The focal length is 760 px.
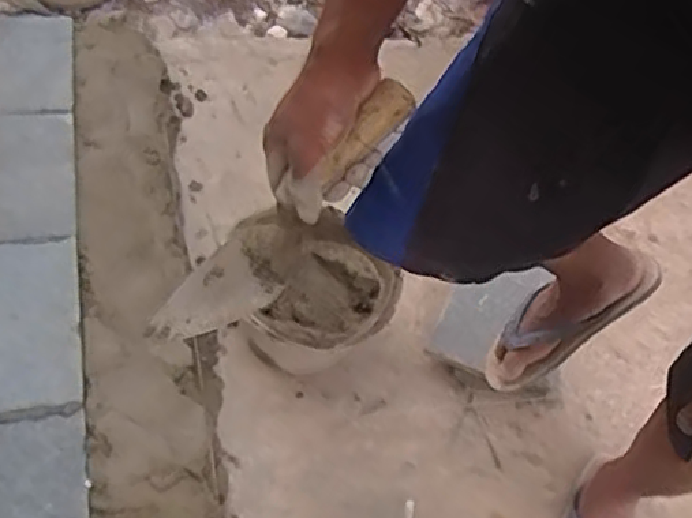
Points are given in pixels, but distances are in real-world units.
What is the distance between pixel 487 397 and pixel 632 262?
1.142 ft

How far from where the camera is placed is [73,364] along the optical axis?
3.524 ft

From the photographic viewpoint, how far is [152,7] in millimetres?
1829

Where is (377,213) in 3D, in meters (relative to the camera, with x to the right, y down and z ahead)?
(0.025, -0.036, 0.598)

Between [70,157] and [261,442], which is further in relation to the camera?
[70,157]

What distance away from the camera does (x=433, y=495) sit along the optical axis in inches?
42.17

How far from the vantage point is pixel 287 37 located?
68.66 inches

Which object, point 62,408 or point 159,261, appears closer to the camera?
point 62,408

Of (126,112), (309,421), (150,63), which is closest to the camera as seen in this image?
(309,421)

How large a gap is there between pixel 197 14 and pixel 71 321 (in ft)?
3.178

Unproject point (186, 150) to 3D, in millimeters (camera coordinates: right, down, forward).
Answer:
(-305, -208, 1472)

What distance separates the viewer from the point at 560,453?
1134mm

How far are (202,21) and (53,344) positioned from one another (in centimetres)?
97.9

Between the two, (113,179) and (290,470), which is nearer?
(290,470)

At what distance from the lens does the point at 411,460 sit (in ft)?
3.598

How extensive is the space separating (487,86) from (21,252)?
870 millimetres

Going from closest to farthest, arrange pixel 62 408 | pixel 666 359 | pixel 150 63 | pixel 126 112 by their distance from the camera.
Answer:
pixel 62 408 < pixel 666 359 < pixel 126 112 < pixel 150 63

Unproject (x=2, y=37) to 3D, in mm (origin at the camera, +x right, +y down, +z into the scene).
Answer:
(-686, -443, 1547)

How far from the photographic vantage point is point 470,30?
1.885 m

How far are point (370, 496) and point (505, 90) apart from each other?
26.72 inches

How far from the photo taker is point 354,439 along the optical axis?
111.3 centimetres

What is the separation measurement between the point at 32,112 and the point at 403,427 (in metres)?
0.860

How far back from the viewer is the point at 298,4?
73.30 inches
